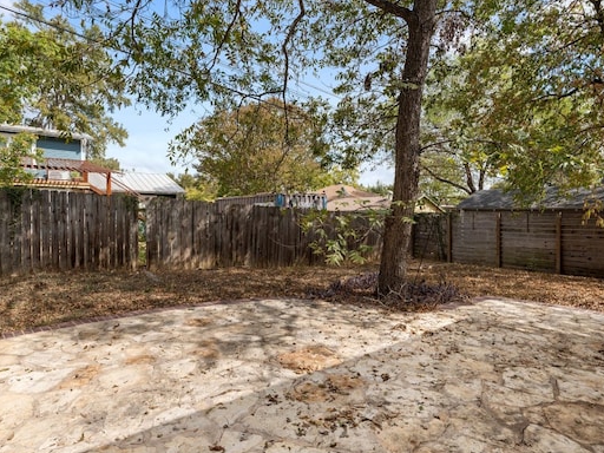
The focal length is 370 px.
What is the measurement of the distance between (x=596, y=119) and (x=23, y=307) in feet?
29.9

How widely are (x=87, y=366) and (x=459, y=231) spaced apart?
10.5 meters

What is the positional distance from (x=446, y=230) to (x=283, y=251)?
566 centimetres

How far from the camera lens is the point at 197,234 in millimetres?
7554

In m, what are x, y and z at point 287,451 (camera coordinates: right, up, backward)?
(-0.07, -1.10, -1.79)

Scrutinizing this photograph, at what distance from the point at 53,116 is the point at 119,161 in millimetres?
37287

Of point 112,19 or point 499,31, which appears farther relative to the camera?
point 499,31

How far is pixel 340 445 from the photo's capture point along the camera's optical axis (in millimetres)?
1842

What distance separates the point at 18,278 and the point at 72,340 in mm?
3304

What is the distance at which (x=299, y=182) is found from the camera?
769 inches

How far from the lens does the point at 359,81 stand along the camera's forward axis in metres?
6.06

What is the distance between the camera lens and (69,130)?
176 inches

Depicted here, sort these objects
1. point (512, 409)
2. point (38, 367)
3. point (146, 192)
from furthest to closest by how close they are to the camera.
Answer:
1. point (146, 192)
2. point (38, 367)
3. point (512, 409)

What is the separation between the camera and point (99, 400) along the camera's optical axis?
7.28 feet

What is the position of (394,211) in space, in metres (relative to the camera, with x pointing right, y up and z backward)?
(1.23, 0.20, -4.89)

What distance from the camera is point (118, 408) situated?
213 cm

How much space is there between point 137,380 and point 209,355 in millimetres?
611

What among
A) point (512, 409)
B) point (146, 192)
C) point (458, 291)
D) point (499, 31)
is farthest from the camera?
point (146, 192)

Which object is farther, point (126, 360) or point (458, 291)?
point (458, 291)

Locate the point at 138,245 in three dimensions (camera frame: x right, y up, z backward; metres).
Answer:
(-3.21, -0.38, -7.15)

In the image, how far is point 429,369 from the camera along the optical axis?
2814mm

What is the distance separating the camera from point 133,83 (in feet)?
15.2
